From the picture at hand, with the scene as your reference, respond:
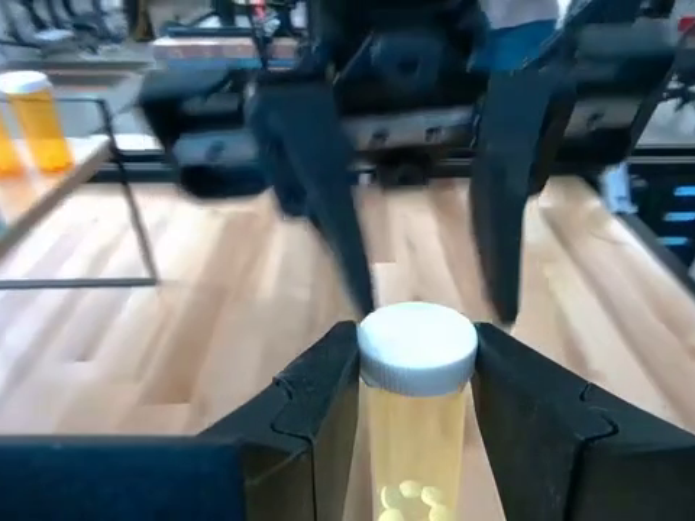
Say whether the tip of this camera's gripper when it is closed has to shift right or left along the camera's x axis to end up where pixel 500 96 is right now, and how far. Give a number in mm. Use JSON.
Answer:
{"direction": "right", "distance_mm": 34}

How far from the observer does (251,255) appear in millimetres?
511

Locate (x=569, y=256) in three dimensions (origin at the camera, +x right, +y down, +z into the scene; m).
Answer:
(0.240, -0.004, 0.490)

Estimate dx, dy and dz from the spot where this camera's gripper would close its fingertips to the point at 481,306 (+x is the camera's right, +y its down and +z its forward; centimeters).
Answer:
(10.8, 2.3, 32.2)

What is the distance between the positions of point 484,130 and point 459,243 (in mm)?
377

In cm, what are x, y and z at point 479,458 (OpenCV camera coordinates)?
(8.8, 13.1, 30.3)

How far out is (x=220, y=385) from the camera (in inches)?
14.31

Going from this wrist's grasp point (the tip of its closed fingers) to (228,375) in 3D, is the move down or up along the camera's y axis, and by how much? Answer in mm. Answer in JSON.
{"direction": "down", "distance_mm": 70}

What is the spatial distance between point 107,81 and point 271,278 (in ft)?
13.59

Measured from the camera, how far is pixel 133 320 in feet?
1.41

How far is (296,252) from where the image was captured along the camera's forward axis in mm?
512

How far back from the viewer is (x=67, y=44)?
478.3 cm

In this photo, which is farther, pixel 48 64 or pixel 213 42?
pixel 48 64

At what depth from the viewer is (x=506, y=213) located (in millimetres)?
140

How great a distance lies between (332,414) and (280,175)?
0.10 metres

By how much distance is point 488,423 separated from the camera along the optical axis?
0.09 meters

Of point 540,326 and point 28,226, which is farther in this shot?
point 540,326

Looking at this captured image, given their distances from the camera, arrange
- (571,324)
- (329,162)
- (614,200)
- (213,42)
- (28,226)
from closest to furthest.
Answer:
1. (329,162)
2. (28,226)
3. (571,324)
4. (614,200)
5. (213,42)

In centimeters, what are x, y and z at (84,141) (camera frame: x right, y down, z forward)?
(-21.0, -9.6, 38.9)

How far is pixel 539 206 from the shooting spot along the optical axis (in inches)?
23.04

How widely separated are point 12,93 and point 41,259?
0.832 feet

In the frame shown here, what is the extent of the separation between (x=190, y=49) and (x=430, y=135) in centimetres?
159.5

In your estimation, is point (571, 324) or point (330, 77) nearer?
point (330, 77)

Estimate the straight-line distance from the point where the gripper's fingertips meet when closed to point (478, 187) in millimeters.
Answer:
64

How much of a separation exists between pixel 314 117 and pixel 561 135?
0.09m

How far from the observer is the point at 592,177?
2.135ft

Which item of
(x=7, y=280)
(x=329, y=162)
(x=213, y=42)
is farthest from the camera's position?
(x=213, y=42)
